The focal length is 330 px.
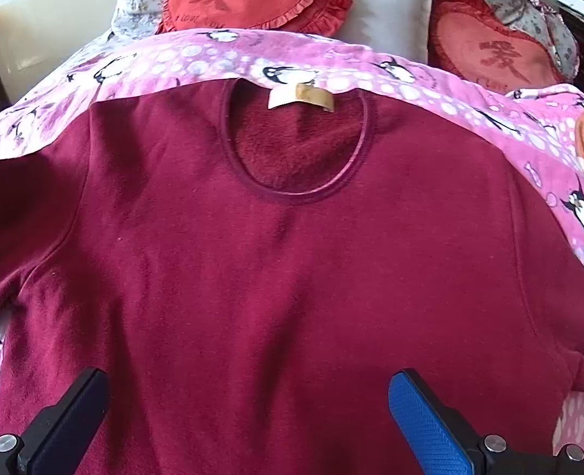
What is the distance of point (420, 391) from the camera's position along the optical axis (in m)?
0.092

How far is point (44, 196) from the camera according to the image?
0.683 feet

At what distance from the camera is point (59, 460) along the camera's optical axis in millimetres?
55

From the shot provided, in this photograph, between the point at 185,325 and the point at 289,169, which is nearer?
the point at 185,325

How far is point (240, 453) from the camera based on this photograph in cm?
13.6

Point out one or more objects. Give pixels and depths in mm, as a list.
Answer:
- tan label [300,97]: 230 mm
- pink penguin blanket [431,71]: 332 mm
- white pillow [387,7]: 568 mm

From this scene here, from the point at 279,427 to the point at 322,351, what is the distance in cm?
4.6

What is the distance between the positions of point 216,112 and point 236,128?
2.1 centimetres

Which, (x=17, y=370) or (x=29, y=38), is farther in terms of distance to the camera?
(x=29, y=38)

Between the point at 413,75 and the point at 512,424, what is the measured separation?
13.00 inches

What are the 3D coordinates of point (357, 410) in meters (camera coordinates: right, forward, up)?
(0.036, 0.150, -0.086)

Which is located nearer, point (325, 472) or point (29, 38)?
point (325, 472)

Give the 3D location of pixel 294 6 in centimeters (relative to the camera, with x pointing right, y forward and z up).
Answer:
(2.3, 51.5, 43.3)

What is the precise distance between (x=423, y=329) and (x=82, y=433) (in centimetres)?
17.0

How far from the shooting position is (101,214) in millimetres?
207

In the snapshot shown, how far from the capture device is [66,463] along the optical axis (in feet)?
0.189

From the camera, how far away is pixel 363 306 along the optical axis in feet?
0.600

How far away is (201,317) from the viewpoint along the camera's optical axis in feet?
0.593
